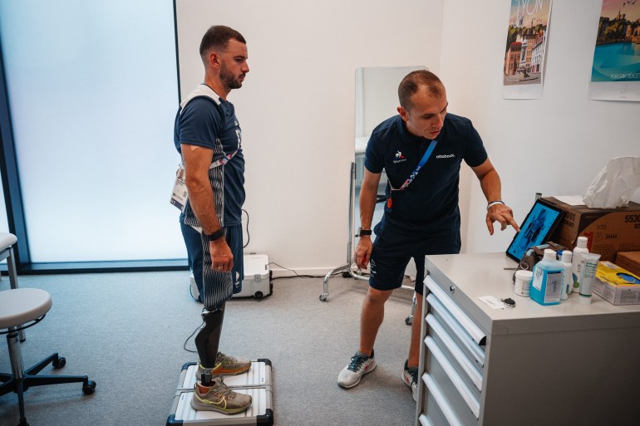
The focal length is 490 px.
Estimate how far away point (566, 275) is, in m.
1.332
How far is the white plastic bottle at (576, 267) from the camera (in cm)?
138.6
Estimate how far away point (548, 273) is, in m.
1.291
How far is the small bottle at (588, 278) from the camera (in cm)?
134.2
